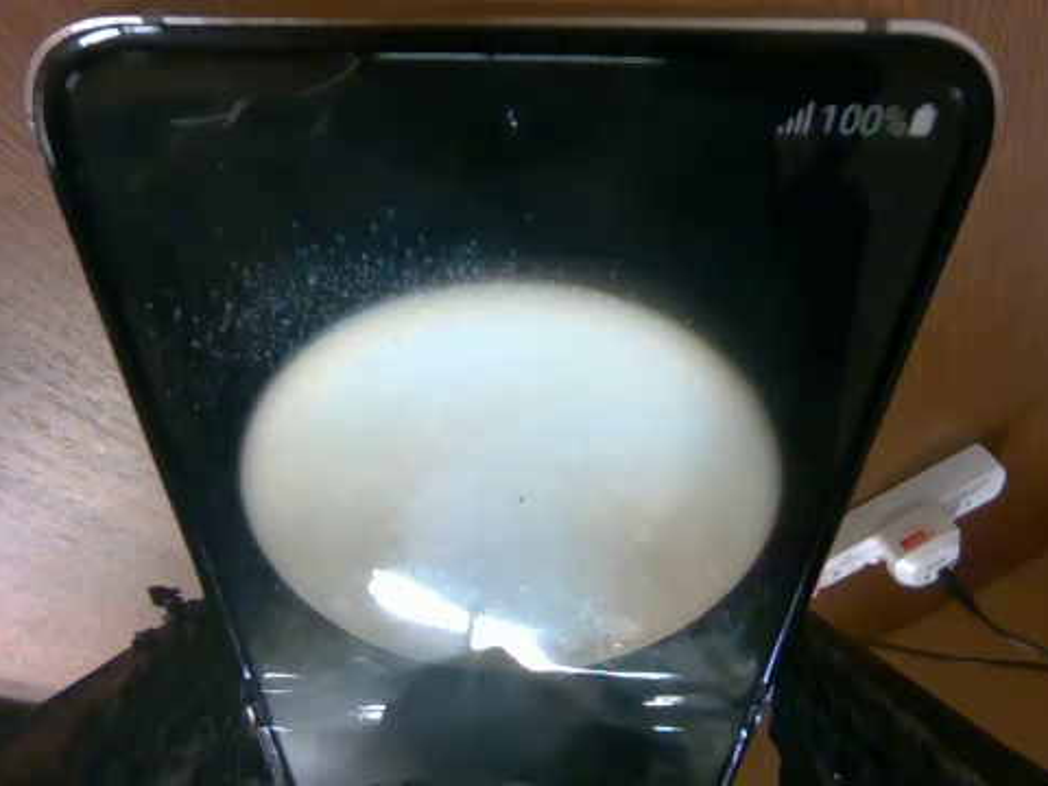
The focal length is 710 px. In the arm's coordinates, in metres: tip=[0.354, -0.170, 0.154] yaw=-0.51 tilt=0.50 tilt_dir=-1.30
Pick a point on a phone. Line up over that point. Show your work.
Phone: at (415, 197)
Where the gripper would land: (513, 645)
Gap right in the picture ≈ -0.004 m
Gap up in the picture ≈ 0.060 m
Picture right, in the arm's axes = (cos(yaw), sin(yaw)) = (cos(-0.51), sin(-0.51)) = (0.873, -0.488)
Picture up, in the arm's axes = (-sin(yaw), cos(yaw)) = (0.488, 0.873)
Move = gap right · picture right + gap up · picture up = -0.004 · (0.873, -0.488) + 0.060 · (0.488, 0.873) = (0.026, 0.054) m
Target = tip + move = (0.354, -0.170) + (0.026, 0.054) = (0.380, -0.116) m
Distance to move = √(0.026² + 0.054²) = 0.060 m
Lined up already (within 0.02 m)? 0.060 ≥ 0.02, so no
